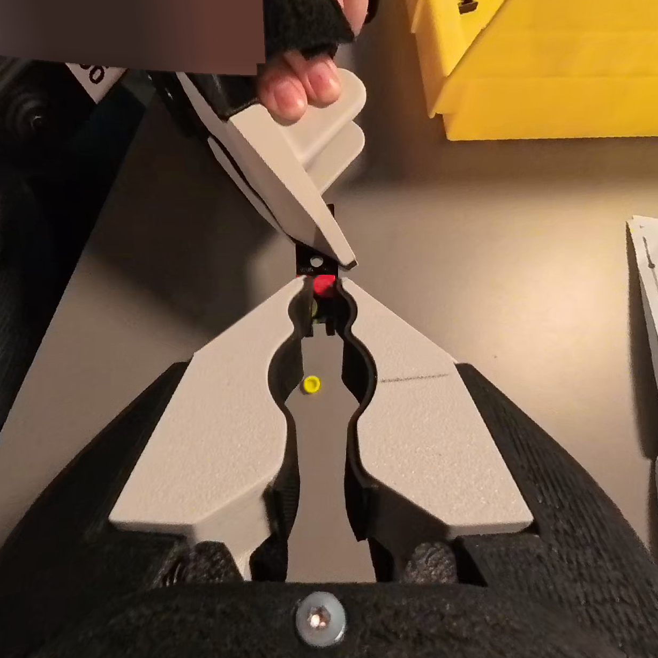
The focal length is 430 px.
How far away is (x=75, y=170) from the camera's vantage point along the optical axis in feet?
1.135

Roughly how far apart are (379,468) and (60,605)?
1.88 inches

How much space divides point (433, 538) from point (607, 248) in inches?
9.28

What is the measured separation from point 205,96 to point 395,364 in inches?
4.55

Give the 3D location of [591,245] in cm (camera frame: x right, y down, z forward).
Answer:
(14.6, -4.6, 23.9)

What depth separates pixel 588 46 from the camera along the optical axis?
186 millimetres

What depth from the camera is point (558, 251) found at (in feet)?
0.779

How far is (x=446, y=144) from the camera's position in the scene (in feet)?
0.835

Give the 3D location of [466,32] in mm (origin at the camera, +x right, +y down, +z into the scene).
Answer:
(89, -191, 276)

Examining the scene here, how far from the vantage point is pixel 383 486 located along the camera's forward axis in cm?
7.0

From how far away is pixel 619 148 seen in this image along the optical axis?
10.22 inches

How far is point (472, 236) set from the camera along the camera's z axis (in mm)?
238

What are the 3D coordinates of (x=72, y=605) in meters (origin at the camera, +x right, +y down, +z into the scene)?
(-0.033, 0.035, 0.055)

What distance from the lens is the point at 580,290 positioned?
0.758ft

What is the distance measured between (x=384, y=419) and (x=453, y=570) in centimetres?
2.9

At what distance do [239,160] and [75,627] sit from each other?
14.4cm

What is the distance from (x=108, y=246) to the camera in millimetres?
225
